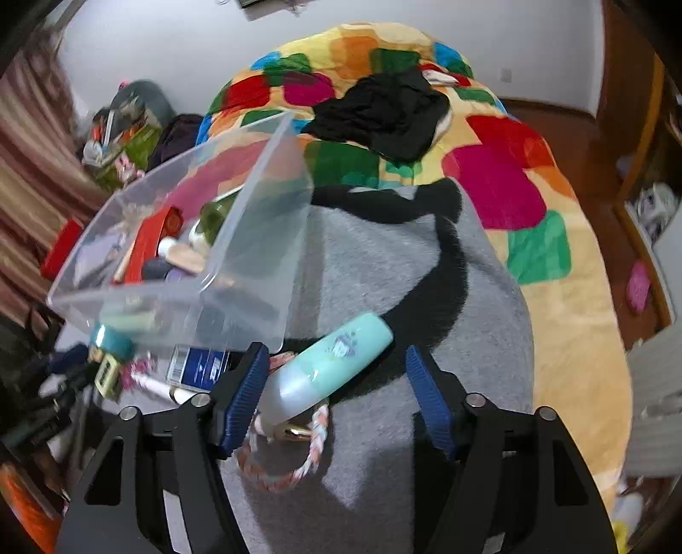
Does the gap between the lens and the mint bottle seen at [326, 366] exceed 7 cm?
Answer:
Yes.
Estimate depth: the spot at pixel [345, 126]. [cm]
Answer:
~42.7 cm.
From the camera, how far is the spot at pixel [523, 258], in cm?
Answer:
~26.9 cm.
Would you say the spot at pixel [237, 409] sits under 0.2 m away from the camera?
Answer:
Yes.
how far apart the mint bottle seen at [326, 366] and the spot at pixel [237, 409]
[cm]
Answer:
~4.9 cm.
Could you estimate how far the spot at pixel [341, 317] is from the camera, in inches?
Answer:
~5.6 in.
